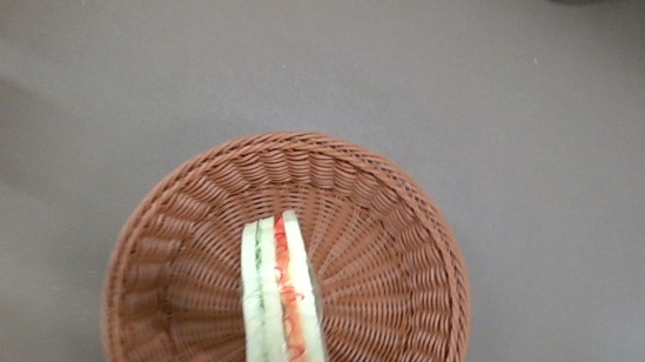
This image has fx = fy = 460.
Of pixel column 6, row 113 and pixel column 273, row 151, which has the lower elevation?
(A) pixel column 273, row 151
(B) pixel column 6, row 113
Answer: (B) pixel column 6, row 113
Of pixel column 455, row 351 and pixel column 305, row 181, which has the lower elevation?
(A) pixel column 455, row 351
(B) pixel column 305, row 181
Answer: (B) pixel column 305, row 181
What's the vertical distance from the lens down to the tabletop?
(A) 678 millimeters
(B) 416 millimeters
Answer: (B) 416 millimeters
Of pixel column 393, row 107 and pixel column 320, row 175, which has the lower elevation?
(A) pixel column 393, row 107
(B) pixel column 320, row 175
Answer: (A) pixel column 393, row 107
